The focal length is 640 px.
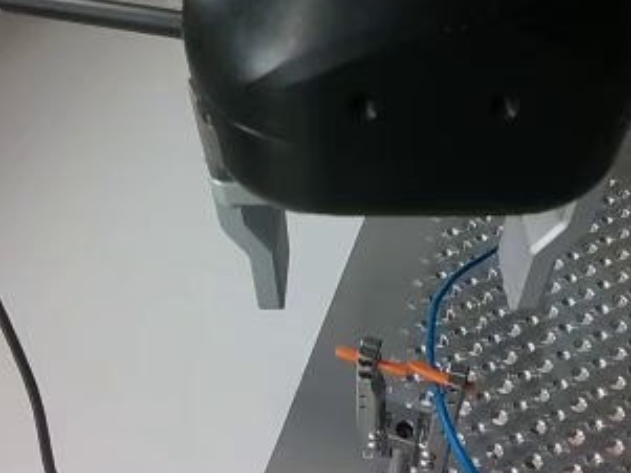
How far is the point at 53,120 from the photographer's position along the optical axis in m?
1.679

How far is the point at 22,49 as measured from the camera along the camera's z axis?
190.7cm

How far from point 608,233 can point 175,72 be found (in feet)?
5.208

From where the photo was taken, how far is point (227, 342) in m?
1.164

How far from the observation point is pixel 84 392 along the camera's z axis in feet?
3.663

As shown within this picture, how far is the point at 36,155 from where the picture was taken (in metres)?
1.582

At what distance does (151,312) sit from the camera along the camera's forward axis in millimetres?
1229

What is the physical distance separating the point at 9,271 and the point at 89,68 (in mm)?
746

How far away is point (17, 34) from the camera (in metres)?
1.960

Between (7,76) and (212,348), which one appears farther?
(7,76)

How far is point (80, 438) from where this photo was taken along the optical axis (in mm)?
1054

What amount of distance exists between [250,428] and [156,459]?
15.4 centimetres

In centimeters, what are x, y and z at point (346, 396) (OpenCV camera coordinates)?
(1.8, 9.0, 35.5)

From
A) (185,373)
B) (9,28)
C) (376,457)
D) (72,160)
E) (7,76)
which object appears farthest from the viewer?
(9,28)

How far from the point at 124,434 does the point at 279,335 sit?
30.4cm

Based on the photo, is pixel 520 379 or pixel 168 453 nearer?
pixel 520 379

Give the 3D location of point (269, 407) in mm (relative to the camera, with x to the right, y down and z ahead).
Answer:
(-77, 286, 1060)
